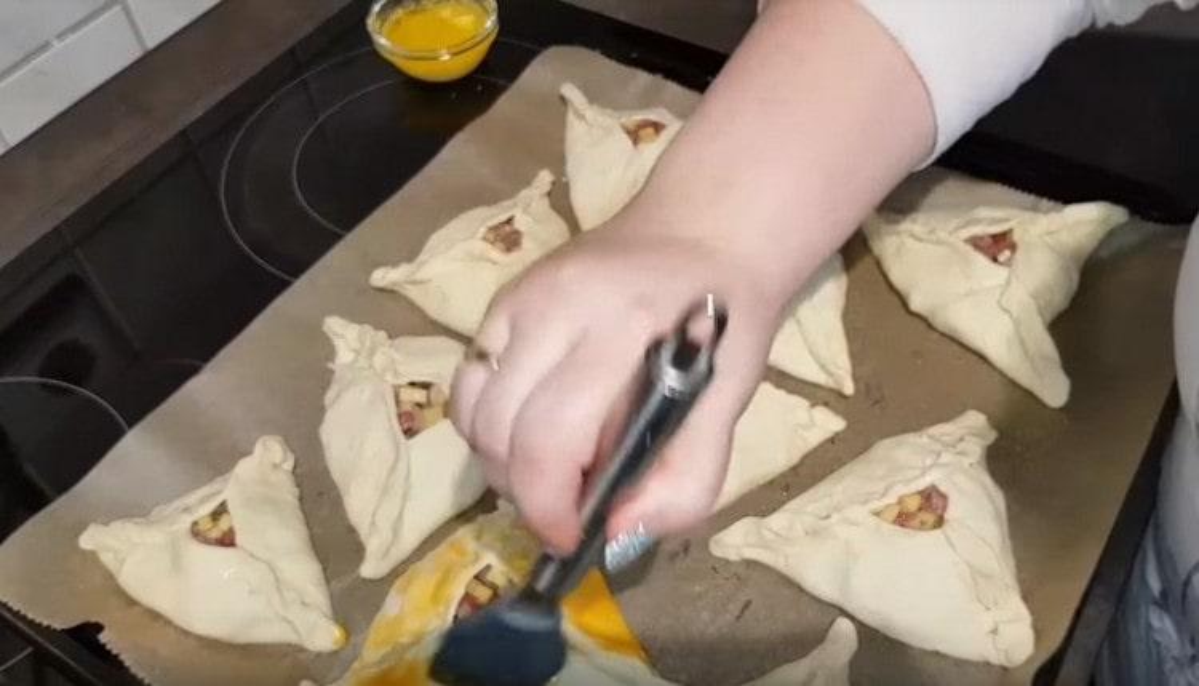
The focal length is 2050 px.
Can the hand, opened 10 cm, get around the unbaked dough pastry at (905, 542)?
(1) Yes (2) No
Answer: 2
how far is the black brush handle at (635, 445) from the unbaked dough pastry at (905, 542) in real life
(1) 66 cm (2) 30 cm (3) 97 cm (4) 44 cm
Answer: 2
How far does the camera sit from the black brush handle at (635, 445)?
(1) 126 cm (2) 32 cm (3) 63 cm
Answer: 3
